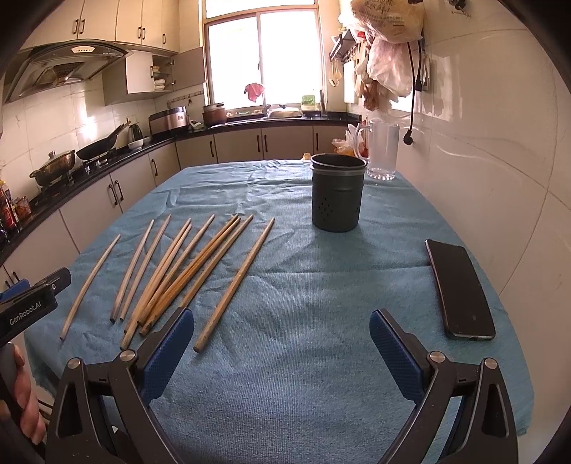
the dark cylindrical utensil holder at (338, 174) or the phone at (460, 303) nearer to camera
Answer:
phone
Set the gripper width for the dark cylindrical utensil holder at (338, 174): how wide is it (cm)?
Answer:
7.0
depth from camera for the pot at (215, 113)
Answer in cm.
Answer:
162.7
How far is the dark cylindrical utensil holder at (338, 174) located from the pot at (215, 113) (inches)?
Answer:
73.6
